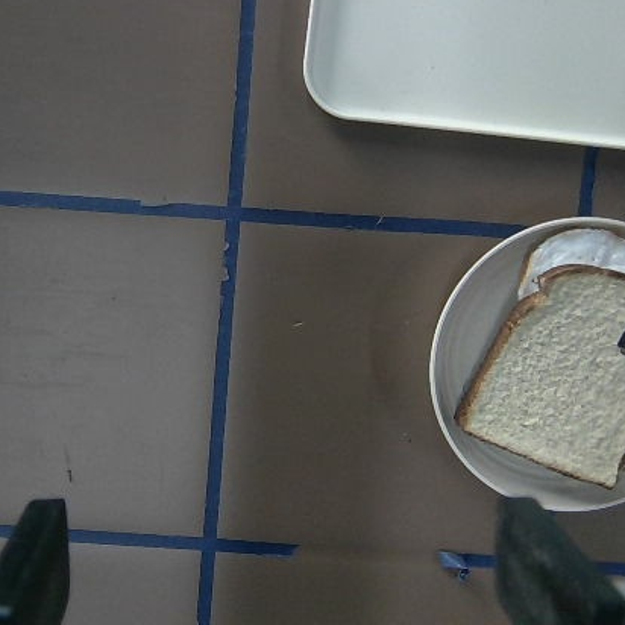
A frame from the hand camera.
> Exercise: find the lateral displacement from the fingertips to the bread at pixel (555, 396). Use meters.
Right: 0.212 m
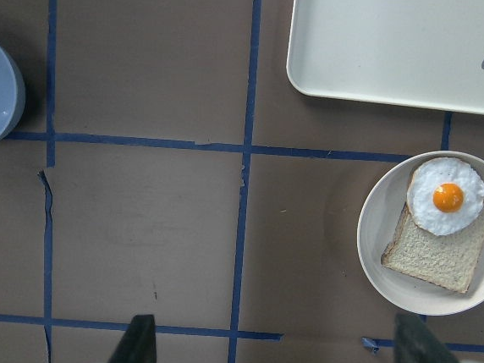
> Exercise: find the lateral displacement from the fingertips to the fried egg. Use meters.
Right: 0.223 m
